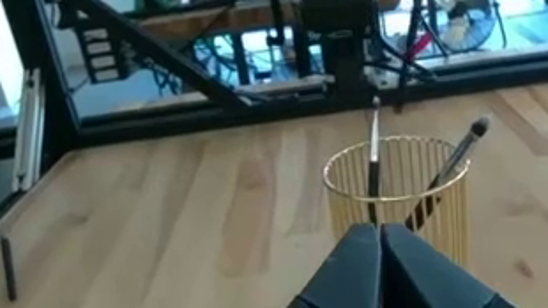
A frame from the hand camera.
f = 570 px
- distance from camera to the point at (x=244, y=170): 591 millimeters
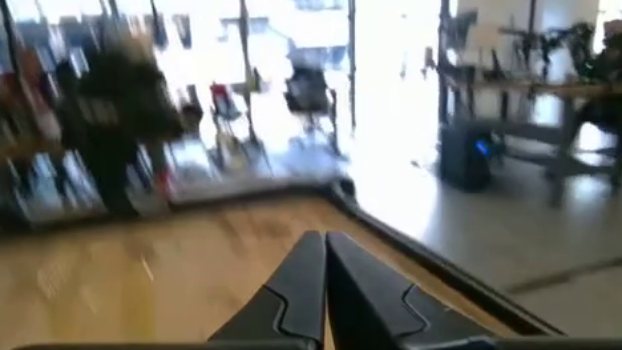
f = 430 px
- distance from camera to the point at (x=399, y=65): 4512 millimeters
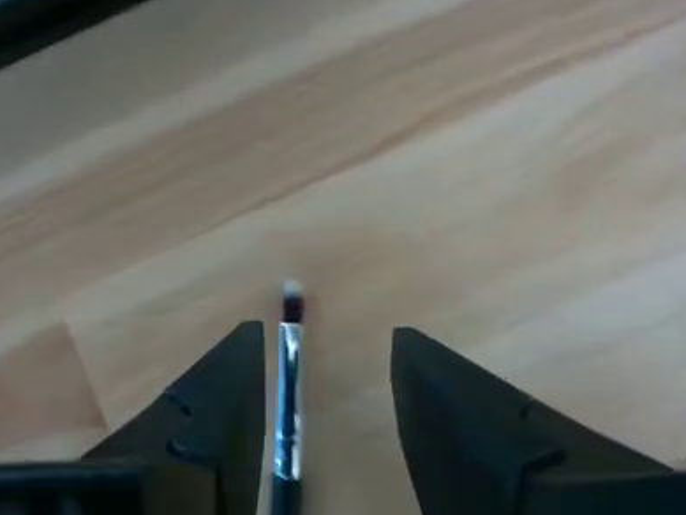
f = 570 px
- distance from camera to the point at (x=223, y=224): 114 millimeters
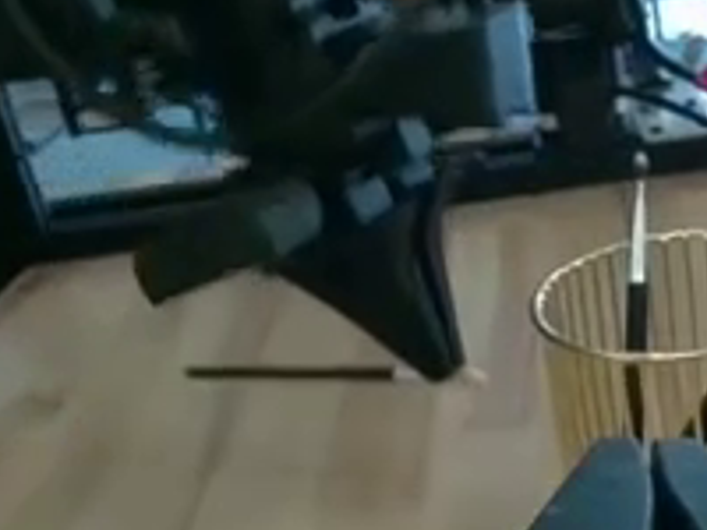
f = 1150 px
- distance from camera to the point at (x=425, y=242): 416 millimeters
